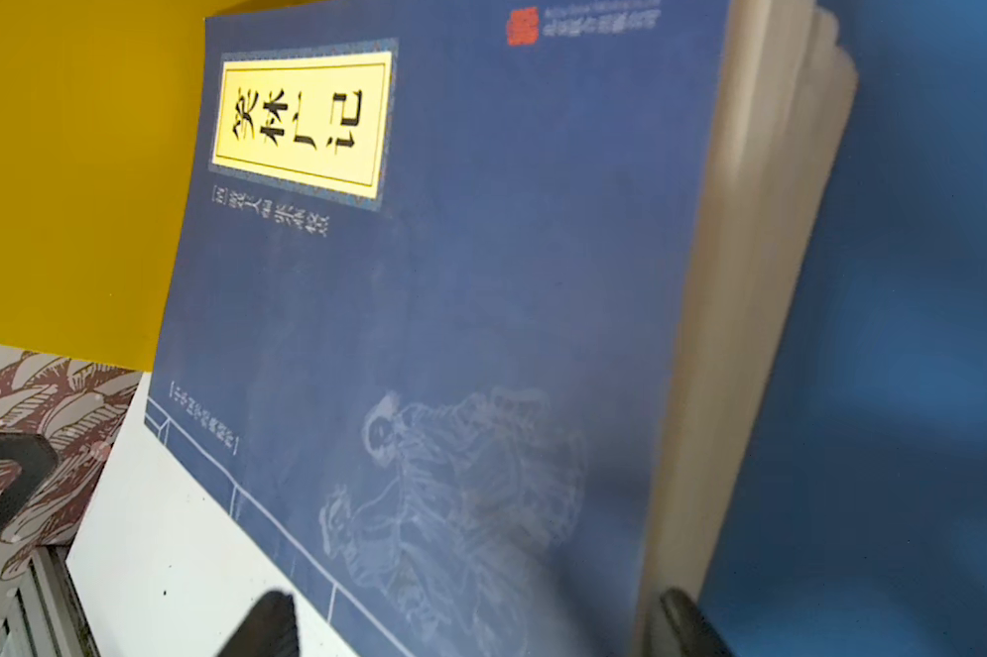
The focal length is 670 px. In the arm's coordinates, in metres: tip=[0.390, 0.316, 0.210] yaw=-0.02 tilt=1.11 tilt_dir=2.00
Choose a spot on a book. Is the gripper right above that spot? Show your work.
Book: pixel (511, 169)
Going straight down, the gripper lands at: (536, 620)
Error right in the picture ~ 0.012 m (as if seen from straight overhead; perspective puts the point's pixel left of the landing spot)
Error up in the picture ~ 0.066 m
Picture right, in the arm's axes = (cos(yaw), sin(yaw)) = (cos(-0.02), sin(-0.02)) = (1.000, -0.020)
Picture up, in the arm's axes = (-sin(yaw), cos(yaw)) = (0.020, 1.000)
Move = error right * picture right + error up * picture up = 0.012 * (1.000, -0.020) + 0.066 * (0.020, 1.000) = (0.013, 0.066) m
New position = tip + move = (0.390, 0.316) + (0.013, 0.066) = (0.403, 0.382) m
Length of the move = sqrt(0.013**2 + 0.066**2) = 0.067 m
Lined up (within 0.02 m)? 0.067 >= 0.02, so no
